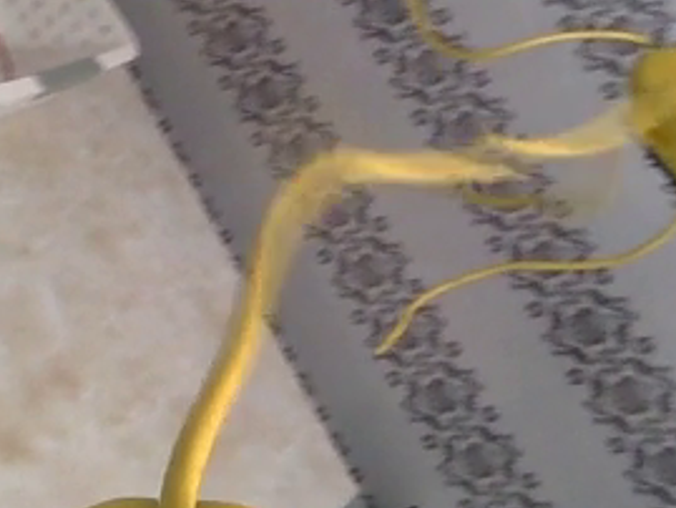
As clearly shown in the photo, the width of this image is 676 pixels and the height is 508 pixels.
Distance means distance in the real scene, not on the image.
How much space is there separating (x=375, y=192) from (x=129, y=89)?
226 mm

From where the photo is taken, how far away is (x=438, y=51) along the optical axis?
0.820 m

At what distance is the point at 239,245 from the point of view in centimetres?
90.4

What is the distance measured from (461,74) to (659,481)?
347 millimetres

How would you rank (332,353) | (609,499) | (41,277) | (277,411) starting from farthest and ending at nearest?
(332,353) → (609,499) → (277,411) → (41,277)

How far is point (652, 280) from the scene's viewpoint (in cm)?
79.4

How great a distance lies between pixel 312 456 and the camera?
775mm

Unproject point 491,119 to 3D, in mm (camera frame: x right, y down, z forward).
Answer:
(120, -108, 815)

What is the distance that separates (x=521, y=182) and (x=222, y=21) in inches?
11.62

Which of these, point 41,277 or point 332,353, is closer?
point 41,277

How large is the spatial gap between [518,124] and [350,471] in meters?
0.331

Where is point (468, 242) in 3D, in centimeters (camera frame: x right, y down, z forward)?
(10.3, -1.0, 83.5)

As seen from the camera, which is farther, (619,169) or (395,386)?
(395,386)

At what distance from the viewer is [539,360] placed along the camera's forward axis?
830mm

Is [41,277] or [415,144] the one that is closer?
[41,277]

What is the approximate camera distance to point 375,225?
0.857m

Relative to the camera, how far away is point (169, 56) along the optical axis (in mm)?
900

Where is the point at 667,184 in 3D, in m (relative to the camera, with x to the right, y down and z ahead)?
(0.240, -0.053, 0.780)

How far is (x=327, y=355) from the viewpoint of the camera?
0.886 metres

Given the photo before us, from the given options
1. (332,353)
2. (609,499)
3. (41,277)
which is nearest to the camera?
(41,277)

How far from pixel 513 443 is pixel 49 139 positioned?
0.447 meters

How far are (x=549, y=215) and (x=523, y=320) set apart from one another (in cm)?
8.7

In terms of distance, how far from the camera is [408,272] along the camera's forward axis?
85.4cm
